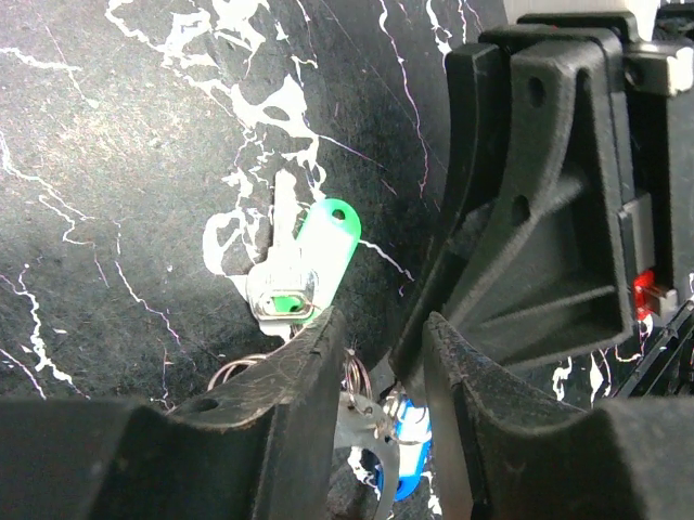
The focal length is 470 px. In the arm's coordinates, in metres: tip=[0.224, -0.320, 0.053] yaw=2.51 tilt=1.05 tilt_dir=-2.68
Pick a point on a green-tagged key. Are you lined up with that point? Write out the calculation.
Green-tagged key: at (331, 230)
Spot straight below the gripper: (320, 310)
Offset right in the picture ≈ 0.003 m
Offset up in the picture ≈ 0.030 m
Picture right, in the arm's axes = (cos(yaw), sin(yaw)) = (cos(2.51), sin(2.51)) = (-0.807, 0.590)
Picture up, in the arm's axes = (-sin(yaw), cos(yaw)) = (-0.590, -0.807)
Move = offset right × picture right + offset up × picture up = 0.003 × (-0.807, 0.590) + 0.030 × (-0.590, -0.807) = (-0.020, -0.022) m
Target = tip + move = (0.224, -0.320) + (-0.020, -0.022) = (0.204, -0.342) m
Distance to move = √((-0.020)² + (-0.022)²) = 0.030 m
Lined up (within 0.02 m)? 0.030 ≥ 0.02, so no
